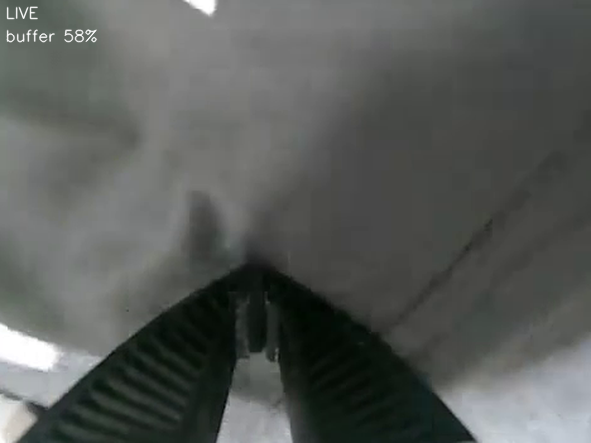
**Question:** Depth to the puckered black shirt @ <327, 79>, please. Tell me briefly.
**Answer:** It's roughly 104 mm from the lens.

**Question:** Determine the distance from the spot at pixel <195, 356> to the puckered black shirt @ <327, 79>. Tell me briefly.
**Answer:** Roughly 56 mm in a straight line.

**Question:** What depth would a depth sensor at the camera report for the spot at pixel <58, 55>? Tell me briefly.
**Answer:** 113 mm, roughly.

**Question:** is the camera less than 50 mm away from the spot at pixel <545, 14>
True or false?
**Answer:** False.

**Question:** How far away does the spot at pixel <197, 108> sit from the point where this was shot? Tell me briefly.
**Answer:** Close to 114 mm.

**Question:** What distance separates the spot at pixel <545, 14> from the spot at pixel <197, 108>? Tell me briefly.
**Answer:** Roughly 66 mm in a straight line.

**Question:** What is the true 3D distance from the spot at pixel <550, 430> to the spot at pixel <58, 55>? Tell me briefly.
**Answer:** Roughly 156 mm in a straight line.

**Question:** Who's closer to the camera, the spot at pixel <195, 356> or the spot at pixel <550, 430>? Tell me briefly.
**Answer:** The spot at pixel <195, 356> is closer.

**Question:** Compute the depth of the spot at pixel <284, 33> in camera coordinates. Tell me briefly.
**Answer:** I'd estimate 100 mm.

